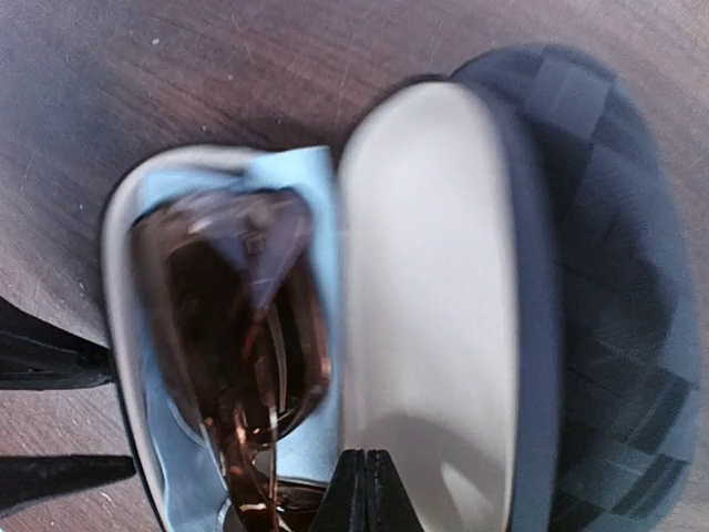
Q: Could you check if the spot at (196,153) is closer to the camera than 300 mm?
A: Yes.
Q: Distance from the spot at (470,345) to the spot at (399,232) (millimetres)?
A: 34 mm.
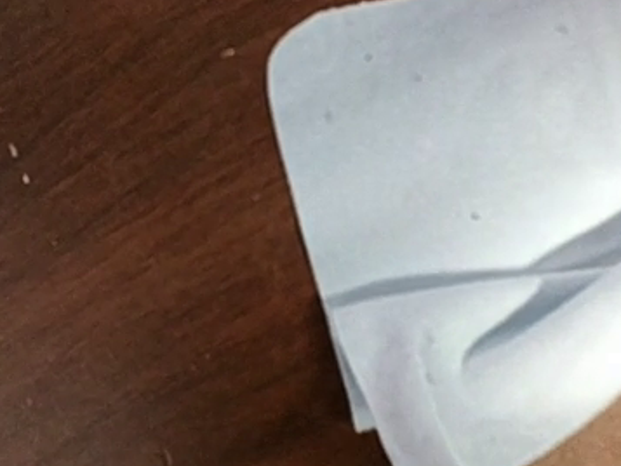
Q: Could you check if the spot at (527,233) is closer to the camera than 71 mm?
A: No.
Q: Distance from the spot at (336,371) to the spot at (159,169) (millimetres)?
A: 48 mm.
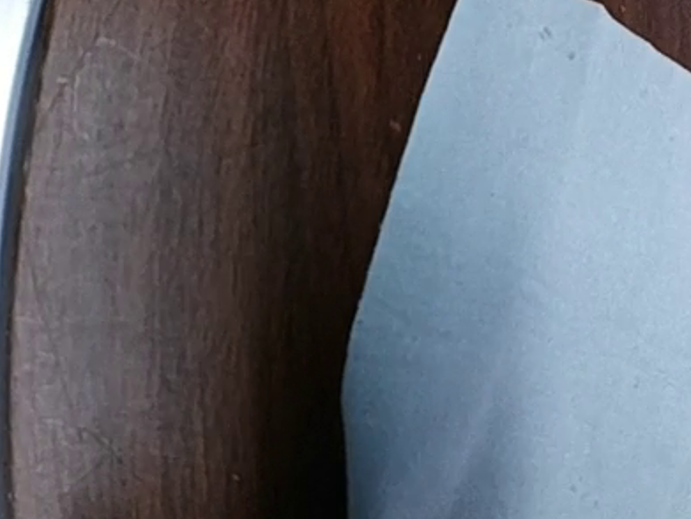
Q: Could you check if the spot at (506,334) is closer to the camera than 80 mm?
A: No.
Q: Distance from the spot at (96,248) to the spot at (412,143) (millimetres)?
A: 55 mm.
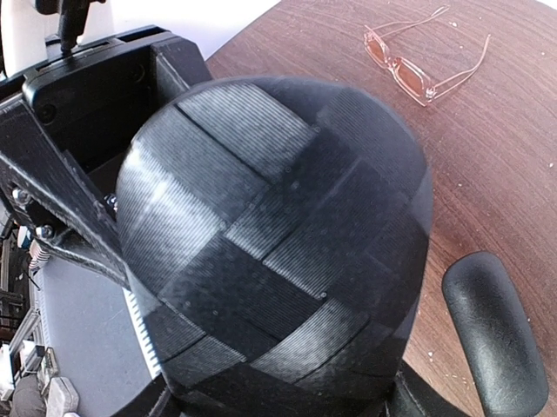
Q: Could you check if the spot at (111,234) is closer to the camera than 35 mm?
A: No.
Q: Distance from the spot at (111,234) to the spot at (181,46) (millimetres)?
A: 82 mm.
